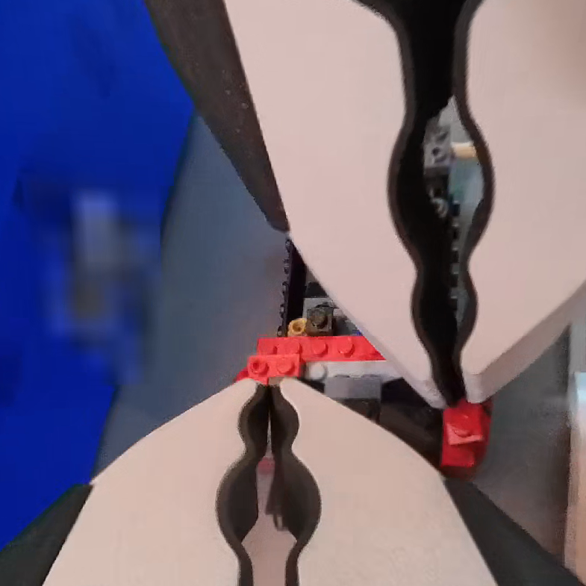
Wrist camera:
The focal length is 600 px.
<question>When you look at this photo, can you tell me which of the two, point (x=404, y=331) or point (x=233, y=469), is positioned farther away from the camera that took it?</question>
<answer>point (x=404, y=331)</answer>
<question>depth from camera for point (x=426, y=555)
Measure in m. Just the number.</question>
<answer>0.077</answer>
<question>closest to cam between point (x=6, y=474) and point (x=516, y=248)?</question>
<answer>point (x=516, y=248)</answer>
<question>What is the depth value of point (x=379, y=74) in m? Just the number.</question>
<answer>0.101</answer>
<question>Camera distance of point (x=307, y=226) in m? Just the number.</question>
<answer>0.118</answer>
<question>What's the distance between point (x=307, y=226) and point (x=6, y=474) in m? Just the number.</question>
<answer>0.103</answer>
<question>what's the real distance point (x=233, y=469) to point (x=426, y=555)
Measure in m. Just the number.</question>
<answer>0.034</answer>
